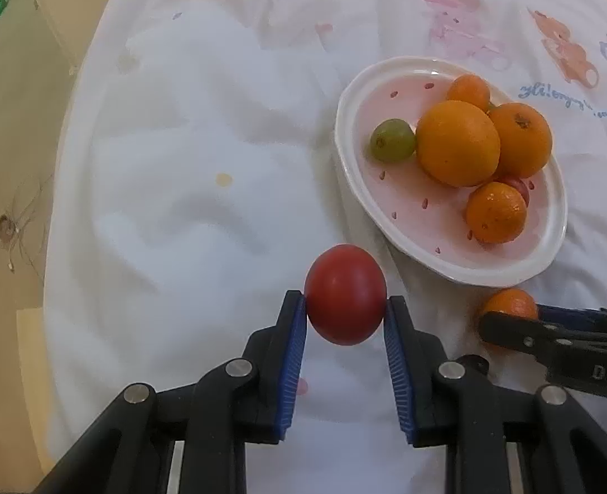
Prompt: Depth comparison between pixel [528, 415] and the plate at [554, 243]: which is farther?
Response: the plate at [554, 243]

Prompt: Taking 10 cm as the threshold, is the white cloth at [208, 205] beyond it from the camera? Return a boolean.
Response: true

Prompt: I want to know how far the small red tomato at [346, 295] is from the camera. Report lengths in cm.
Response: 12.1 cm

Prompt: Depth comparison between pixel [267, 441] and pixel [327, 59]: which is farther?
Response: pixel [327, 59]

